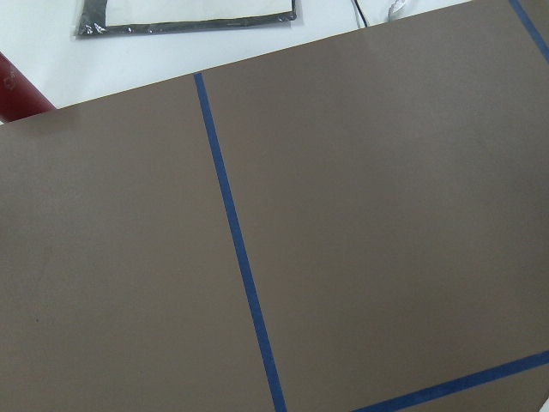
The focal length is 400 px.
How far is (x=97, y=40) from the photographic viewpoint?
0.64 metres

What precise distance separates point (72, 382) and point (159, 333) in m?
0.09

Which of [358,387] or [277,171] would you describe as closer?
[358,387]

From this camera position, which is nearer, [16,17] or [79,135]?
[79,135]

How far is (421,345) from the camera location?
364 millimetres

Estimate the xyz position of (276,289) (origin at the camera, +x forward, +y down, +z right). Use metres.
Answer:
(0.390, 0.079, 0.002)

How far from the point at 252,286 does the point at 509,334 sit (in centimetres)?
24.0

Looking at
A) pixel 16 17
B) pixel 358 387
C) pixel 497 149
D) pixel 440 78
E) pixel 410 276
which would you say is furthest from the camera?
pixel 16 17

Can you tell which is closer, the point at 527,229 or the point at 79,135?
the point at 527,229

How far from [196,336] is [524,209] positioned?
13.71 inches

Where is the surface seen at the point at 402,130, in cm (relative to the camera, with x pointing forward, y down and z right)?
(44.0, -8.6, 14.1)

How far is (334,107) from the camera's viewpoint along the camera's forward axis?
455mm

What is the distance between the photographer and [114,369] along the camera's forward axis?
373 mm

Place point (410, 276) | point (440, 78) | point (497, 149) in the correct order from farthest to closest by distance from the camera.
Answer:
point (440, 78), point (497, 149), point (410, 276)

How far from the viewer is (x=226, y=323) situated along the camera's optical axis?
382 millimetres

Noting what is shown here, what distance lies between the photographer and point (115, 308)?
15.46 inches

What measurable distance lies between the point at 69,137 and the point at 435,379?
461 mm

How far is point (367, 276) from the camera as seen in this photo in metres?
0.39

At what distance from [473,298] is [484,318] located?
0.02 meters

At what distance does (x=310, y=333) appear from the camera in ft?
1.23

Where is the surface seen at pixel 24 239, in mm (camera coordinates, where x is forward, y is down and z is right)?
(423, 33, -266)

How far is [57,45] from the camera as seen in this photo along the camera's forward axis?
0.65 meters

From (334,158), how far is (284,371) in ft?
0.73
